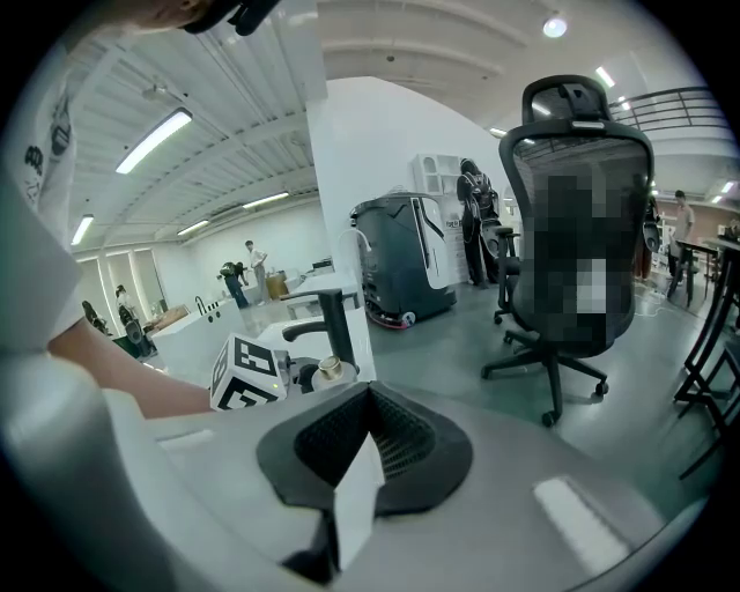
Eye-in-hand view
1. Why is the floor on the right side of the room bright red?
The floor there isn't red; it is a dull grey-green.
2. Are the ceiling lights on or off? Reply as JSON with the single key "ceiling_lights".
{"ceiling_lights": "on"}
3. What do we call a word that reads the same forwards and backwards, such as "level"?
A word that reads the same in both directions is called a palindrome.
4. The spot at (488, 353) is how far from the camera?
Around 0.94m.
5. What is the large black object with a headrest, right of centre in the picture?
An office chair
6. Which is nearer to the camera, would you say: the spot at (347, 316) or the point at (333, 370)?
The point at (333, 370) is nearer the lens.
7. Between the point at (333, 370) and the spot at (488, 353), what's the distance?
Close to 1.09m.
